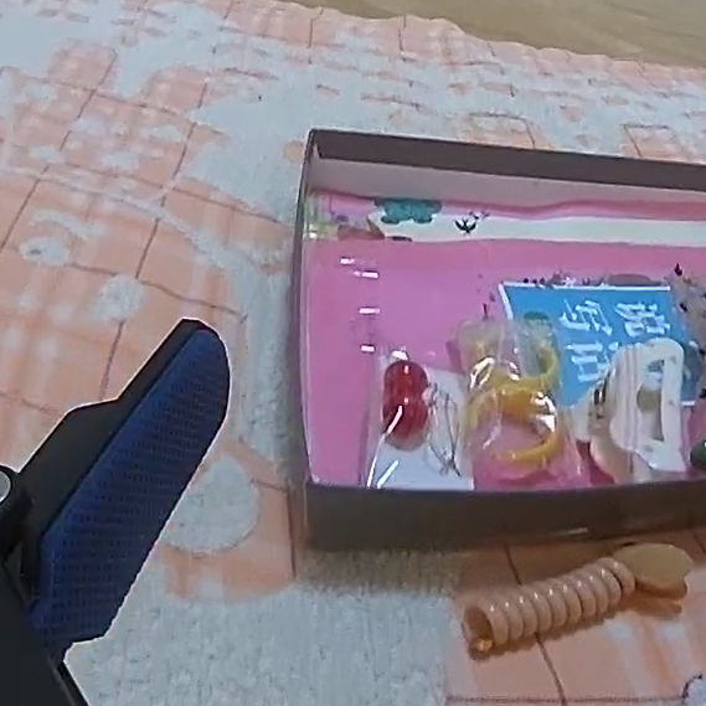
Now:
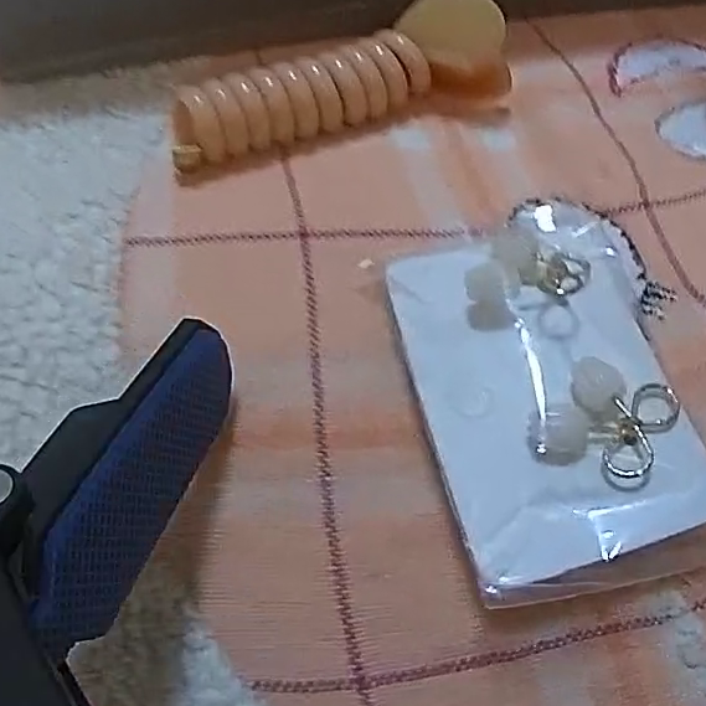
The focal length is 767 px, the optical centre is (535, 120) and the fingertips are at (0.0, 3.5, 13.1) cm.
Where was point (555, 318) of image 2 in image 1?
out of view
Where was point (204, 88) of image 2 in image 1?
[493, 599]
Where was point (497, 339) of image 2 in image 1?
out of view
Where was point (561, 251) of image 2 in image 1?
out of view
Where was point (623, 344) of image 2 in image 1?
out of view
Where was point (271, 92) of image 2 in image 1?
[539, 605]
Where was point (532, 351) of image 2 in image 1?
out of view
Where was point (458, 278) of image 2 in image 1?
out of view
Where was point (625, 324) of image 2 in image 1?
out of view
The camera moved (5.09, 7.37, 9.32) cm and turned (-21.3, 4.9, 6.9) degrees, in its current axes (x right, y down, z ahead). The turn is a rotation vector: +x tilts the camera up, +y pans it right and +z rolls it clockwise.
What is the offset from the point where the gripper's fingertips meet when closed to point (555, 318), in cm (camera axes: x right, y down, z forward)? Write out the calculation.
Same point in image 1: out of view, so can't triangulate
Depth by eye ≈ 12.5 cm
Right of the camera = (x - centre x) × depth / focal length = (555 - 535) × 12.5 / 767 = 0.3 cm
Down from the camera = (y - centre y) × depth / focal length = (318 - 120) × 12.5 / 767 = 3.2 cm
From the fingertips = (right, down, depth) - fingertips = (0.3, 3.2, 12.5) - (0.0, 3.5, 13.1) = (0.3, -0.3, -0.6) cm
Between the fingers? yes
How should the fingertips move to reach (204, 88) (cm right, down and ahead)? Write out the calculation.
Same point in image 1: (493, 599)
Lens distortion: too large to triangulate
Depth by eye ≈ 15.0 cm
Right of the camera ≈ -6.9 cm
Down from the camera ≈ -0.7 cm
From the fingertips = (right, down, depth) - fingertips = (-6.9, -0.7, 15.0) - (0.0, 3.5, 13.1) = (-6.9, -4.2, 1.9) cm
Between the fingers? no
